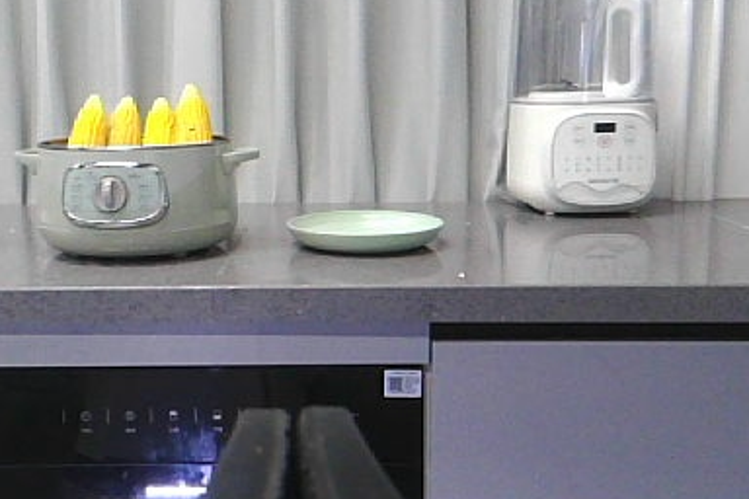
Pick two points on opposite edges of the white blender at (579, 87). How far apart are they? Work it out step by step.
Actual size: about 21.4 cm
Edges: (513, 87), (652, 87)
Size in pixels = 652 - 513 = 139 px
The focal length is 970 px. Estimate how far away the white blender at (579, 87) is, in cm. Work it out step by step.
Distance from the camera = focal length * actual size / size in pixels = 970 * 21.4 / 139 = 149.3 cm
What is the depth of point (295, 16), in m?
1.567
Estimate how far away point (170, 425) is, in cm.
104.4
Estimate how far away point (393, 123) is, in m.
1.613
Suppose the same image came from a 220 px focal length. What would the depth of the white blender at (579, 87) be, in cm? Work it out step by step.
Distance from the camera = focal length * actual size / size in pixels = 220 * 21.4 / 139 = 33.9 cm
